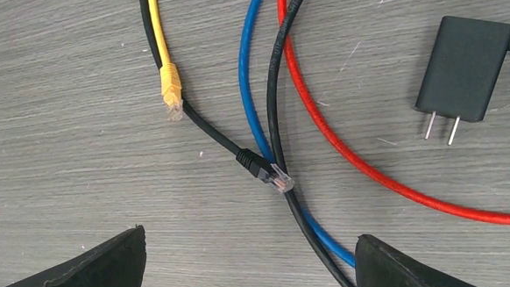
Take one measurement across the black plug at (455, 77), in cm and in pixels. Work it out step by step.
Real size ≈ 3.4 cm
Edge pixels: (427, 68), (492, 89)
Size in pixels = √((492 - 427)² + (89 - 68)²) = 68 px
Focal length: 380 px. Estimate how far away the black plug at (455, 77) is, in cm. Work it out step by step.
Depth = focal length · real size / size in pixels = 380 · 3.4 / 68 = 19.0 cm
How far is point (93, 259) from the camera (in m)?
0.108
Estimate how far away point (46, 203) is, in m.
0.344
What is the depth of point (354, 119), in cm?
24.3
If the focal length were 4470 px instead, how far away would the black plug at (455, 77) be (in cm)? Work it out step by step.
Depth = focal length · real size / size in pixels = 4470 · 3.4 / 68 = 223.5 cm
